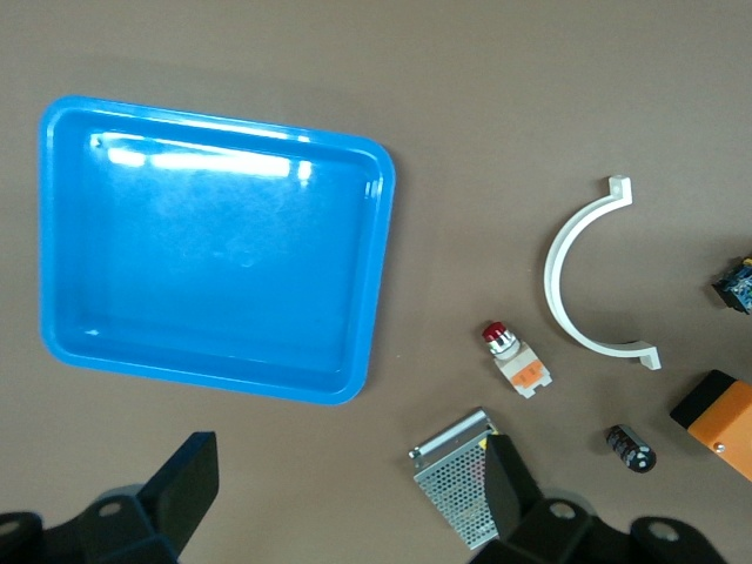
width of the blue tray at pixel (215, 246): 33.0 centimeters
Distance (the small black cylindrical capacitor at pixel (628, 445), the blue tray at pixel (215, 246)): 46.9 centimeters
